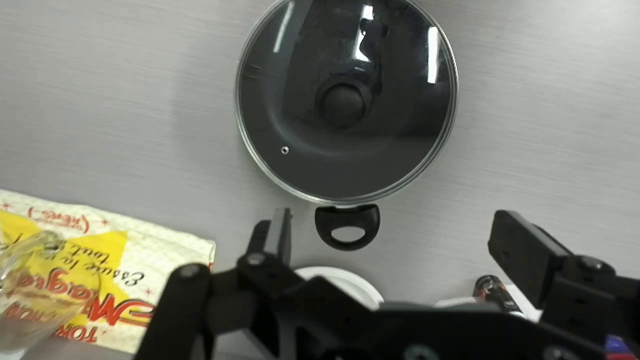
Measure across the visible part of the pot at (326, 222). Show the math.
Actual size ≈ 25.4 cm
Edges: (250, 33), (427, 165)
Apparent size = sqrt((427 - 250)^2 + (165 - 33)^2) = 221 px
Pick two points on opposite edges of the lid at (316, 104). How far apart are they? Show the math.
Actual size ≈ 25.5 cm
Edges: (234, 104), (456, 104)
Apparent size = 456 - 234 = 222 px
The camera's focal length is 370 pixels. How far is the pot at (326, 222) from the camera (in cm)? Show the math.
Distance from the camera = focal length * actual size / apparent size = 370 * 25.4 / 221 = 42.5 cm
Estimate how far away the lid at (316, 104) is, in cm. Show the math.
Distance from the camera = focal length * actual size / apparent size = 370 * 25.5 / 222 = 42.5 cm
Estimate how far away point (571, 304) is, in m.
0.09
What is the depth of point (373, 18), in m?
0.38
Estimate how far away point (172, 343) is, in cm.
8.2
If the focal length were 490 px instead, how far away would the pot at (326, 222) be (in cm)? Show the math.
Distance from the camera = focal length * actual size / apparent size = 490 * 25.4 / 221 = 56.3 cm
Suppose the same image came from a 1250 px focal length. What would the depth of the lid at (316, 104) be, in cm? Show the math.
Distance from the camera = focal length * actual size / apparent size = 1250 * 25.5 / 222 = 143.6 cm
